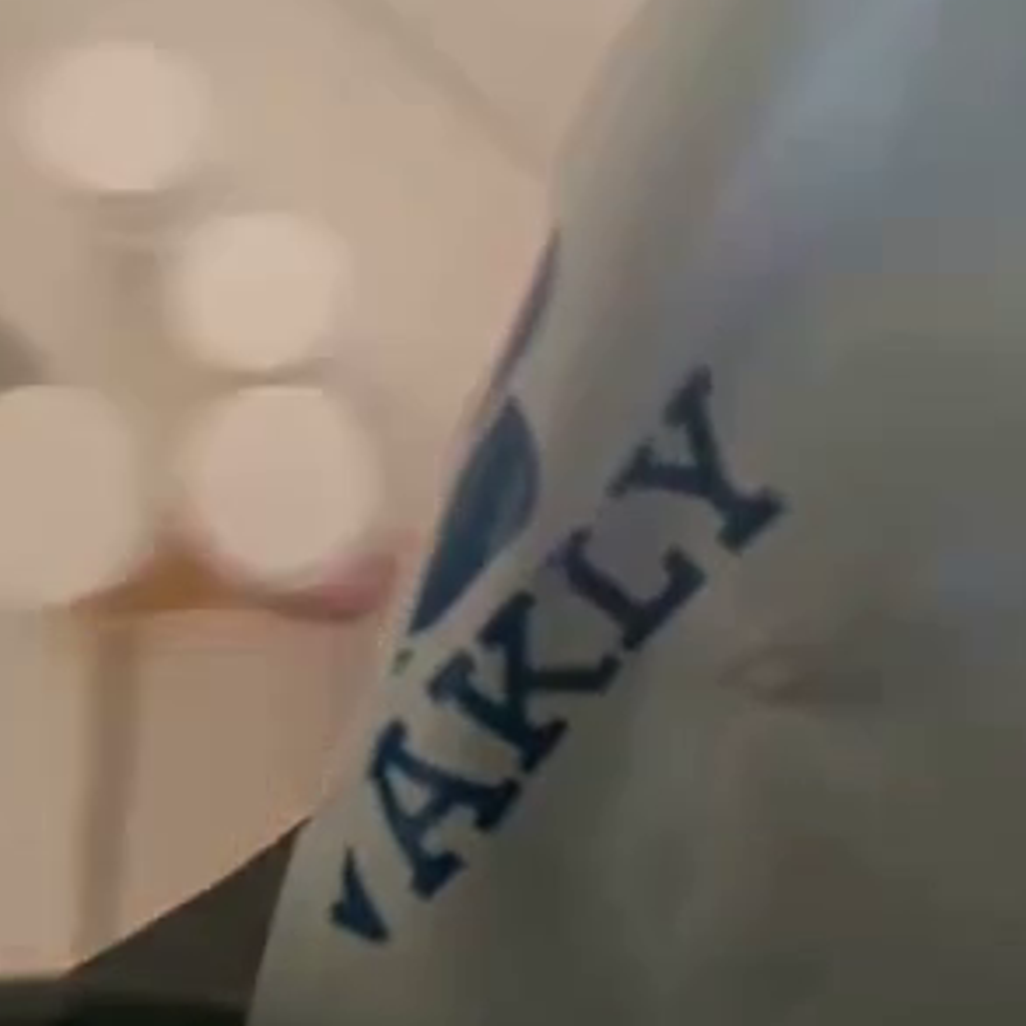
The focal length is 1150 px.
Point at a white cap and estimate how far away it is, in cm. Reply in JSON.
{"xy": [36, 513], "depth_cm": 23.8}
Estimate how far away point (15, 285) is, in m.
0.281
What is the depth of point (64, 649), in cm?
29.4
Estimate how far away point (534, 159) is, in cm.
32.6
